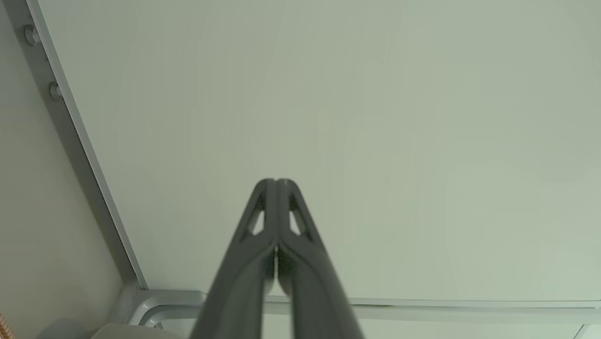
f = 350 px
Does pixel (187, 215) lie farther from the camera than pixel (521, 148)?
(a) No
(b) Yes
b
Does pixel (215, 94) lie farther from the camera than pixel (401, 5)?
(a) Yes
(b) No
a
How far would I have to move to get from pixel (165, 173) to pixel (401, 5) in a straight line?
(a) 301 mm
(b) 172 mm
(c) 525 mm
c
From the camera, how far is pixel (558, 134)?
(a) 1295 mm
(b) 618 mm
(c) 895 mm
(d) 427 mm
b
